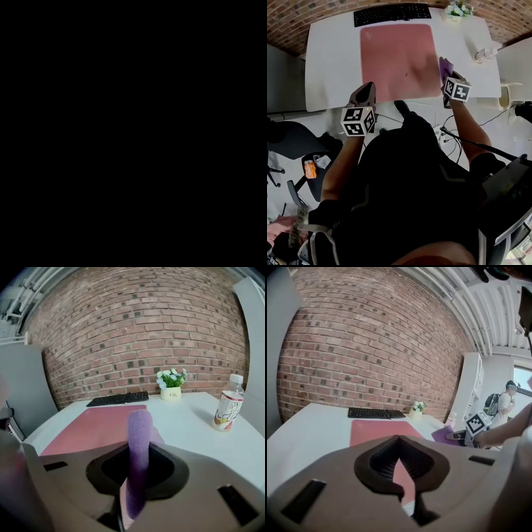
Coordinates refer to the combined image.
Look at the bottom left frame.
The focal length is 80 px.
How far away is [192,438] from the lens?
174 mm

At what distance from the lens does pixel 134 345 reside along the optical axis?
1.526ft

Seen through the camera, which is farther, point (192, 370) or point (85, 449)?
point (192, 370)

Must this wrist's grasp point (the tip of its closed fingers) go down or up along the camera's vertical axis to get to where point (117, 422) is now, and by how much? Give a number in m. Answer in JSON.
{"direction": "down", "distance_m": 0.037}

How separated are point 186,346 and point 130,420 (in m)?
0.61

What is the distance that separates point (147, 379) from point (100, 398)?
383mm

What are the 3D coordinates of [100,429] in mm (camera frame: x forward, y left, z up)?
(289, 127, -118)

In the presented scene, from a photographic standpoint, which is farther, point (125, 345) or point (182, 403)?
point (125, 345)

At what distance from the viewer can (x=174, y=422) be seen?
0.837ft

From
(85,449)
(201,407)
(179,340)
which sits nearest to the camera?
(85,449)

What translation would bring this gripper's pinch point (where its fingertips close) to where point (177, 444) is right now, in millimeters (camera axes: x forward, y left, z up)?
(69, -117, -67)

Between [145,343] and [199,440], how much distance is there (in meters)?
0.58

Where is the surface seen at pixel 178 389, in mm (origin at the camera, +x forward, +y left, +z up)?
(392, -258, 56)

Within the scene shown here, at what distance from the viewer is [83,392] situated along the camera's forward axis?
67.5 cm

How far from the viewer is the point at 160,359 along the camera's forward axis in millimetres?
472

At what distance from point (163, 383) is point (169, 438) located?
261 millimetres

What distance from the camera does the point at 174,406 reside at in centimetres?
35.6

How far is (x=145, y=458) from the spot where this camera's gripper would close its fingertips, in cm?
3.1

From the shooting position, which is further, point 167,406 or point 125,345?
point 125,345

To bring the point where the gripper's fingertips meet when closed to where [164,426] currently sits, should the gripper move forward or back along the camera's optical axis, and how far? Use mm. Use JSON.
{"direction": "forward", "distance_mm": 146}

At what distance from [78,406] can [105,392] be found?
0.855ft

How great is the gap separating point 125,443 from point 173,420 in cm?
24.3

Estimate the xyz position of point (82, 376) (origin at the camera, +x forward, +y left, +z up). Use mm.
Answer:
(614, 433, 199)

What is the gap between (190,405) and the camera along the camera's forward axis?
33.6 centimetres

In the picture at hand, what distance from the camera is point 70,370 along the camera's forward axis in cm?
61.0

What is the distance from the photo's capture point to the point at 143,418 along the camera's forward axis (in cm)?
9.3

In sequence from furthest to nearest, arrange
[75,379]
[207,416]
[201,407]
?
[75,379] → [201,407] → [207,416]
